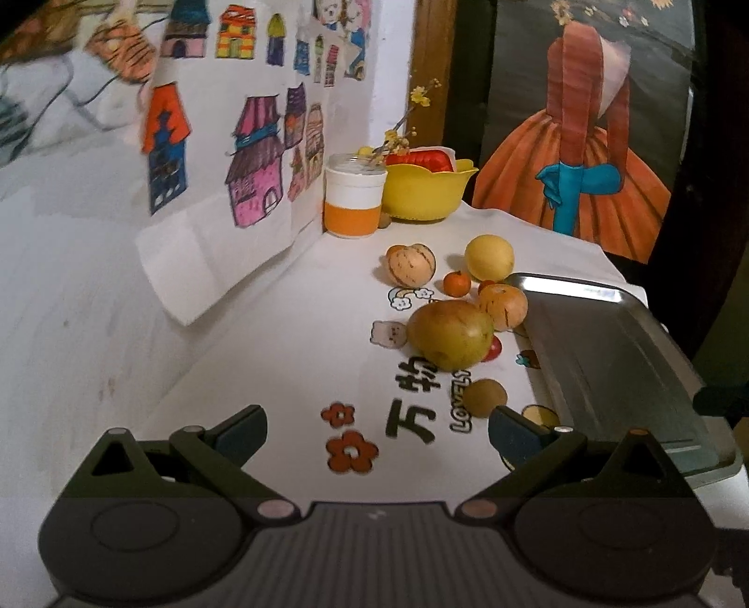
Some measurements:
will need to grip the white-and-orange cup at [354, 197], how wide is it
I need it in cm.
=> ~7.6cm
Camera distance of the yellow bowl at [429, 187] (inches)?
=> ~18.6in
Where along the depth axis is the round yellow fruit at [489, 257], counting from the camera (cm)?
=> ~36.3cm
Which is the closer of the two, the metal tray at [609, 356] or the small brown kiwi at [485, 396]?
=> the small brown kiwi
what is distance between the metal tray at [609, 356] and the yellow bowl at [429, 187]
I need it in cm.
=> ~33.2cm
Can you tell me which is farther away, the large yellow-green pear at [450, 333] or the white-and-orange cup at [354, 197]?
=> the white-and-orange cup
